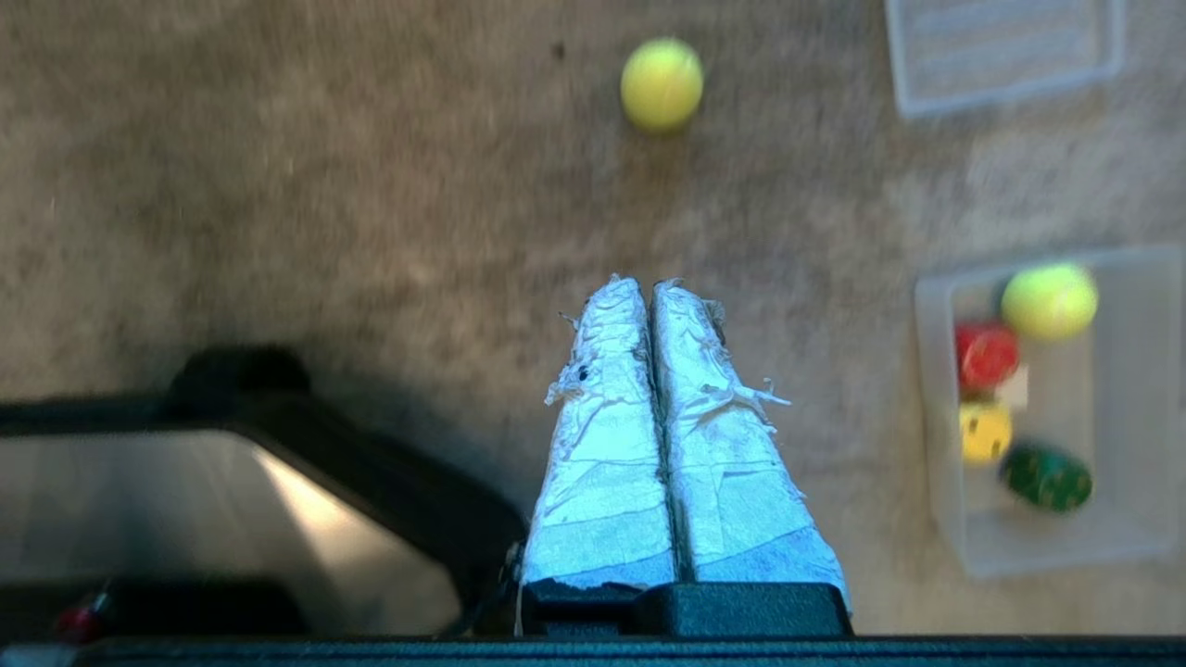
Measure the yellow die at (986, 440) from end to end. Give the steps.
True size ≈ 5.5 cm
Edge pixels: (985, 404), (987, 464)
Apparent size = √((987 − 985)² + (464 − 404)²) = 60 px
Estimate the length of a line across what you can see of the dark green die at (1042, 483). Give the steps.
True size ≈ 6.0 cm
Edge pixels: (1032, 505), (1060, 448)
Apparent size = √((1060 − 1032)² + (505 − 448)²) = 64 px
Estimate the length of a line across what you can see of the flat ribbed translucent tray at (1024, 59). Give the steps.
True size ≈ 19.7 cm
Edge pixels: (890, 59), (1122, 59)
Apparent size = 1122 − 890 = 232 px
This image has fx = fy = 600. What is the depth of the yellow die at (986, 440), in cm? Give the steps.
Distance from the camera = focal length × true size / apparent size = 600 × 5.5 / 60 = 55.0 cm
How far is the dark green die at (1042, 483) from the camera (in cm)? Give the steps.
Distance from the camera = focal length × true size / apparent size = 600 × 6.0 / 64 = 56.2 cm
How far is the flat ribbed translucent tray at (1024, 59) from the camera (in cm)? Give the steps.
Distance from the camera = focal length × true size / apparent size = 600 × 19.7 / 232 = 50.9 cm
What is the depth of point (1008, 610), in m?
0.630
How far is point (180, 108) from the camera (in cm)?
55.2
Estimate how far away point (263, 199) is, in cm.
56.7
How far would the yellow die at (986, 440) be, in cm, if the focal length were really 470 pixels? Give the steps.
Distance from the camera = focal length × true size / apparent size = 470 × 5.5 / 60 = 43.1 cm
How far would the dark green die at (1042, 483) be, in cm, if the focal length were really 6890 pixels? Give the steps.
Distance from the camera = focal length × true size / apparent size = 6890 × 6.0 / 64 = 645.9 cm
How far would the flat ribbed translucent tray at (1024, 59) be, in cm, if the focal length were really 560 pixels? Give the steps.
Distance from the camera = focal length × true size / apparent size = 560 × 19.7 / 232 = 47.6 cm
